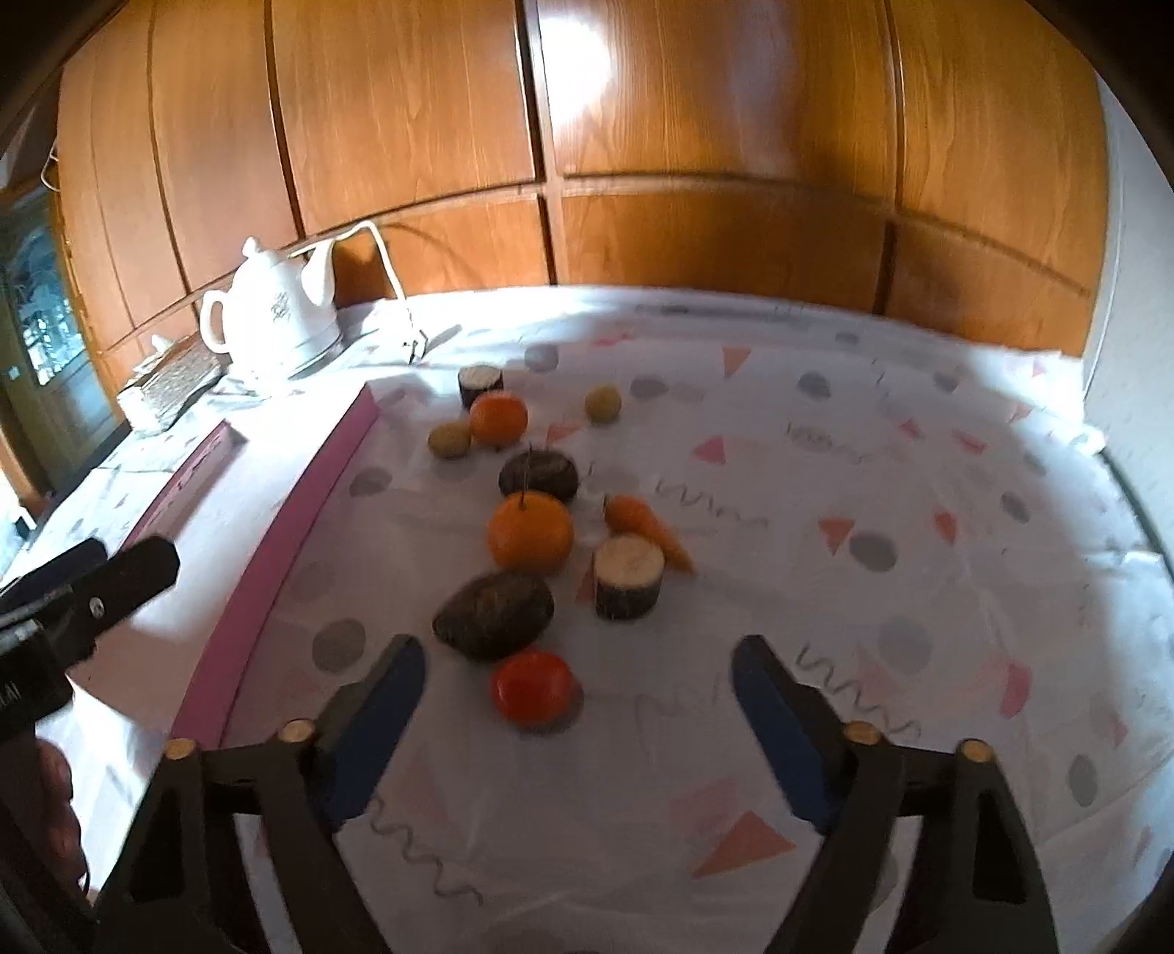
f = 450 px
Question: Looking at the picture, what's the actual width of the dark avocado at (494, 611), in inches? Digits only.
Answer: 1.9

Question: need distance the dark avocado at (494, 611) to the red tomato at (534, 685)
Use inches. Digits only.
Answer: 1.3

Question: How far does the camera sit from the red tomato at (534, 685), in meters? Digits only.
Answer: 0.153

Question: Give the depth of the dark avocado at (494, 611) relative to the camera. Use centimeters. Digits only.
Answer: 17.0

